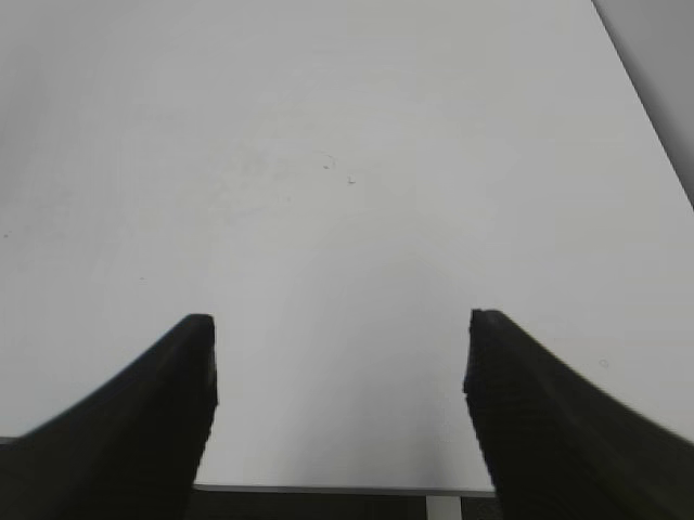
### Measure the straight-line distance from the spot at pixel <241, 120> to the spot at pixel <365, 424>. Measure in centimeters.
Around 31.0 cm, point to point.

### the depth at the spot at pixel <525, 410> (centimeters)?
Maybe 9.0 cm.

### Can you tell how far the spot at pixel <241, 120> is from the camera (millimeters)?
The spot at pixel <241, 120> sits about 511 mm away.

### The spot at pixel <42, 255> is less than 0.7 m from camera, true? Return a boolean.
True

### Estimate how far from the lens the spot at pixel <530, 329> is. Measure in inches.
I'd say 15.1 in.

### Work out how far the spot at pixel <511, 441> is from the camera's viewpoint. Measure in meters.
0.097 m from the camera.

